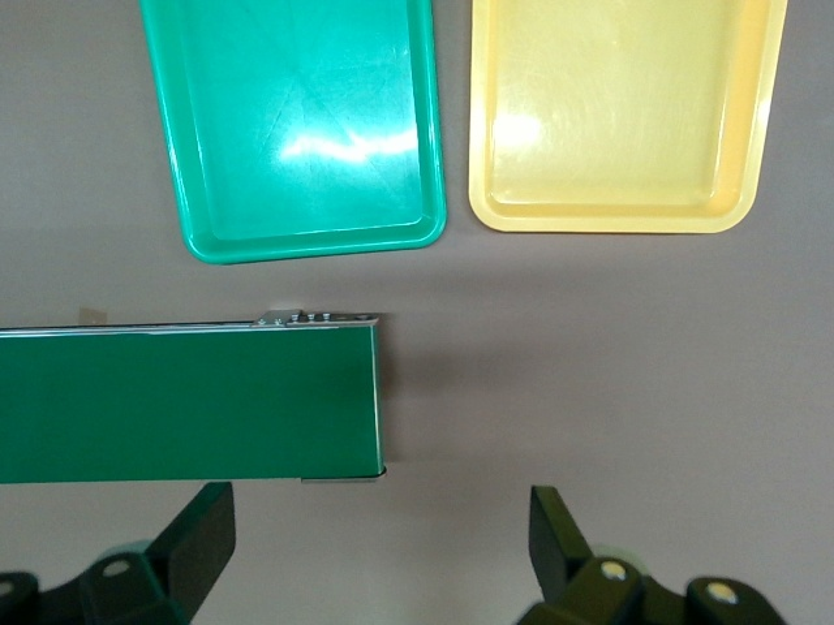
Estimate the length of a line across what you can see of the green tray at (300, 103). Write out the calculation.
Physical span ≈ 25.0 cm
Edges: (165, 133), (437, 113)
Apparent span = √((437 − 165)² + (133 − 113)²) = 273 px
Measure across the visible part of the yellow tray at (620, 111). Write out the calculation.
Physical span ≈ 26.3 cm
Edges: (472, 114), (768, 116)
Apparent span = √((768 − 472)² + (116 − 114)²) = 296 px
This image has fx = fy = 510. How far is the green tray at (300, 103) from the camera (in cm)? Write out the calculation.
Distance = focal length × physical span / apparent span = 510 × 25.0 / 273 = 46.7 cm
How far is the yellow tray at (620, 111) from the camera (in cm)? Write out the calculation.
Distance = focal length × physical span / apparent span = 510 × 26.3 / 296 = 45.3 cm
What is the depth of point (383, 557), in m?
0.585
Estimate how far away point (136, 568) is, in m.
0.107
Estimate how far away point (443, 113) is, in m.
0.473
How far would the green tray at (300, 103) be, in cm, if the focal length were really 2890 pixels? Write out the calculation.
Distance = focal length × physical span / apparent span = 2890 × 25.0 / 273 = 264.7 cm
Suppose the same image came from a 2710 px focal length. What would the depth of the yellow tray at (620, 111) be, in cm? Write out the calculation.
Distance = focal length × physical span / apparent span = 2710 × 26.3 / 296 = 240.8 cm
